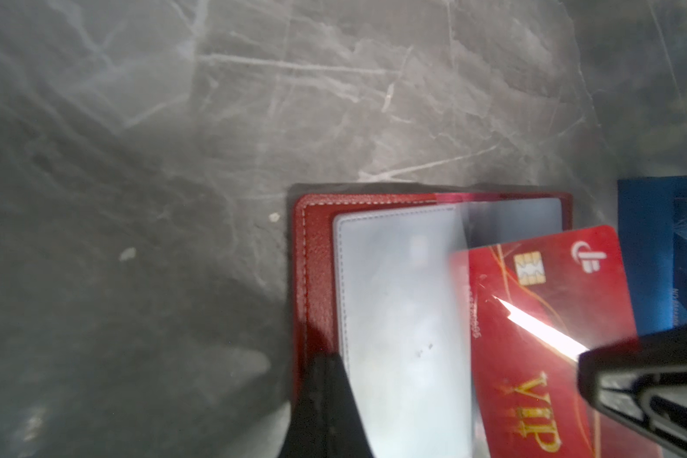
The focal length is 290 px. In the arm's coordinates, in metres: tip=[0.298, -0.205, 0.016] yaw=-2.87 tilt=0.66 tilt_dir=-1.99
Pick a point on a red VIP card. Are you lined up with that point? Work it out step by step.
Red VIP card: pixel (546, 315)
Spot straight below the gripper: (321, 364)
Error right in the picture ≈ 0.080 m
Error up in the picture ≈ 0.011 m
Picture right, in the arm's axes = (cos(yaw), sin(yaw)) = (cos(-2.87), sin(-2.87)) = (-0.963, -0.268)
Picture up, in the arm's axes = (-sin(yaw), cos(yaw)) = (0.268, -0.963)
Move = error right * picture right + error up * picture up = 0.080 * (-0.963, -0.268) + 0.011 * (0.268, -0.963) = (-0.074, -0.032) m
New position = tip + move = (0.298, -0.205) + (-0.074, -0.032) = (0.224, -0.237) m
Length of the move = sqrt((-0.074)^2 + (-0.032)^2) = 0.081 m
Lined up (within 0.02 m)? 0.081 >= 0.02, so no
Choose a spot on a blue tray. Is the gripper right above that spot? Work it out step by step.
Blue tray: pixel (645, 257)
Spot straight below the gripper: (321, 364)
Error right in the picture ≈ 0.222 m
Error up in the picture ≈ 0.020 m
Picture right, in the arm's axes = (cos(yaw), sin(yaw)) = (cos(-2.87), sin(-2.87)) = (-0.963, -0.268)
Picture up, in the arm's axes = (-sin(yaw), cos(yaw)) = (0.268, -0.963)
Move = error right * picture right + error up * picture up = 0.222 * (-0.963, -0.268) + 0.020 * (0.268, -0.963) = (-0.208, -0.079) m
New position = tip + move = (0.298, -0.205) + (-0.208, -0.079) = (0.090, -0.284) m
Length of the move = sqrt((-0.208)^2 + (-0.079)^2) = 0.222 m
Lined up (within 0.02 m)? 0.222 >= 0.02, so no
